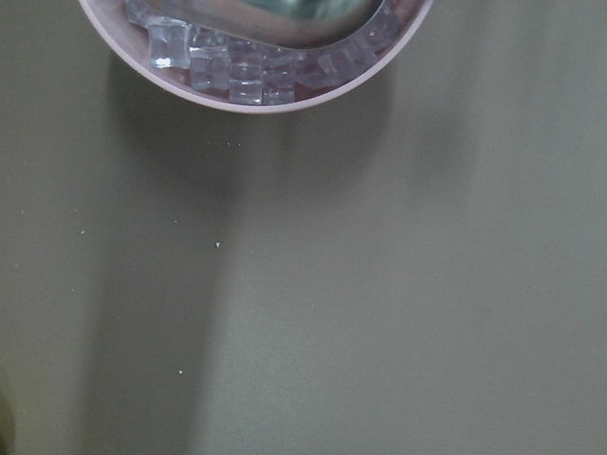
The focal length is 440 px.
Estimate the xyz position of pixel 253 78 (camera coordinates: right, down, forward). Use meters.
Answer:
(-0.031, -0.091, 0.269)

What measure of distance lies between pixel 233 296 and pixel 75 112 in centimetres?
17.6

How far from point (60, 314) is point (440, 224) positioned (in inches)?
11.38

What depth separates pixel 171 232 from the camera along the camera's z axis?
322 mm

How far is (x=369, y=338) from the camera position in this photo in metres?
0.33

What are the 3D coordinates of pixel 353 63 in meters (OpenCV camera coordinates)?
(0.028, -0.094, 0.252)

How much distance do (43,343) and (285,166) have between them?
0.728 feet

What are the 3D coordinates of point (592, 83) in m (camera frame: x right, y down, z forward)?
(0.215, -0.106, 0.327)

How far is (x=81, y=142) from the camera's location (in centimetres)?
31.7

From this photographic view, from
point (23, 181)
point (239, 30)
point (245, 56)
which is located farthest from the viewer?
point (23, 181)

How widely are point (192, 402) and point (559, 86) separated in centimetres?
36.1

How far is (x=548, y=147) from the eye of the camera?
328 millimetres

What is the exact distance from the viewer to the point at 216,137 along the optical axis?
32.0 centimetres

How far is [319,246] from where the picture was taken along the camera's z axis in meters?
0.33

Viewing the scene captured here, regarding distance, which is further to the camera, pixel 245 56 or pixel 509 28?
pixel 509 28

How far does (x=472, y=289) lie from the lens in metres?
0.33

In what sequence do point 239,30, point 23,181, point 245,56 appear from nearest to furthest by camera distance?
point 239,30 → point 245,56 → point 23,181

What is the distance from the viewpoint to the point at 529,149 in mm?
327

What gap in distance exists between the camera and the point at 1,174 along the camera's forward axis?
31.7 centimetres

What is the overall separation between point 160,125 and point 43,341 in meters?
0.18

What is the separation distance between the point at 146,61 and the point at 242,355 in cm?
21.1

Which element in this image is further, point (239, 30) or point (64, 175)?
point (64, 175)

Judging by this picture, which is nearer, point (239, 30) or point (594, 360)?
point (239, 30)
